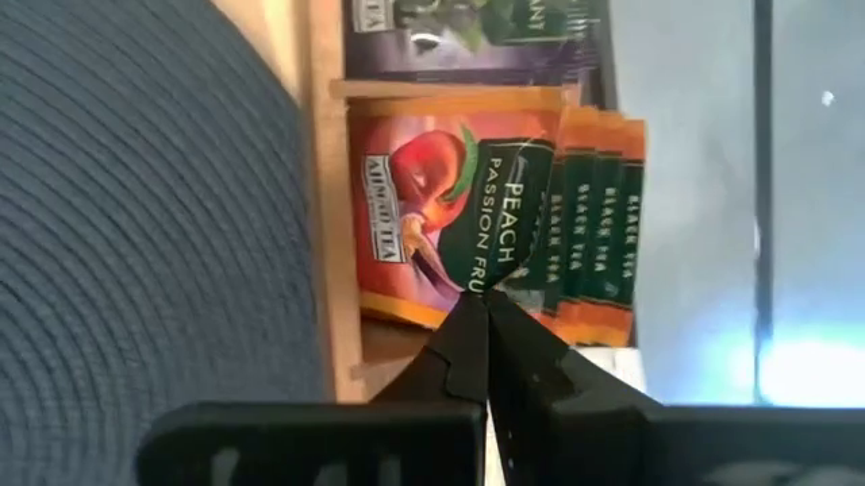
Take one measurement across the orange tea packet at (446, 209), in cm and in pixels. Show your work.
True span ~ 5.1 cm
Edge pixels: (355, 215), (542, 203)
Apparent span = sqrt((542 - 355)**2 + (215 - 203)**2) = 187 px
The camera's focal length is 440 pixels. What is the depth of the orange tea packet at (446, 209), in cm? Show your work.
Distance = focal length * true span / apparent span = 440 * 5.1 / 187 = 12.0 cm
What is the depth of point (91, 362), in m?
0.139
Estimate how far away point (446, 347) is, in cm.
7.1
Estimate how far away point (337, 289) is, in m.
0.124
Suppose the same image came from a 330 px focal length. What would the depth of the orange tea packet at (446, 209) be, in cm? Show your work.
Distance = focal length * true span / apparent span = 330 * 5.1 / 187 = 9.0 cm
